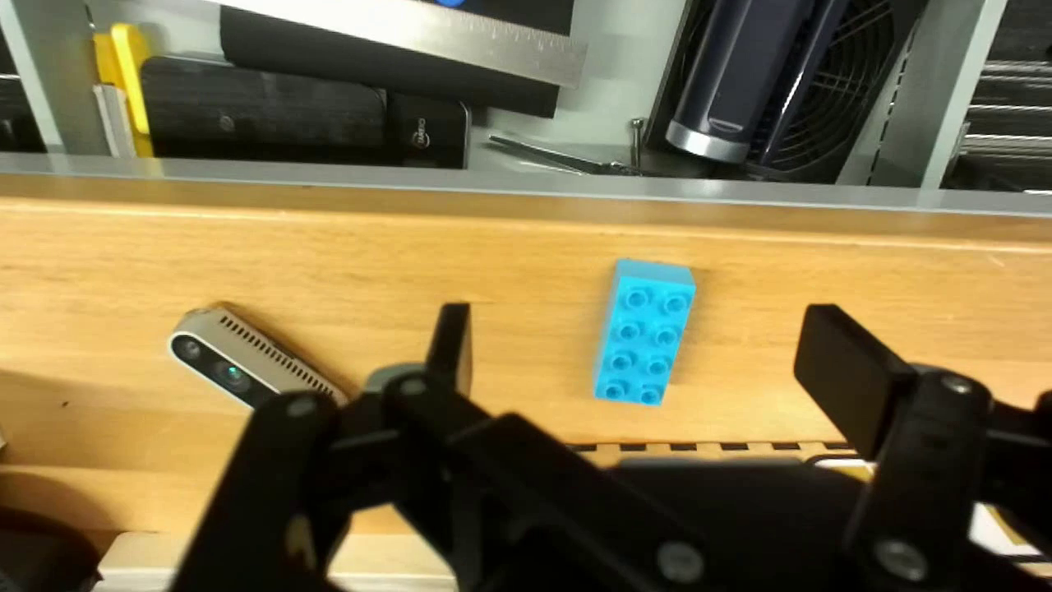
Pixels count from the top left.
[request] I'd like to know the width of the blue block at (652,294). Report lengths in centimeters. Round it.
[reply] 3 cm
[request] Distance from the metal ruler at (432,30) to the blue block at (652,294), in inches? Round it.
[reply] Just about 8 in.
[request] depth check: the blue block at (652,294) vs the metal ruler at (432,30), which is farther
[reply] It would be the metal ruler.
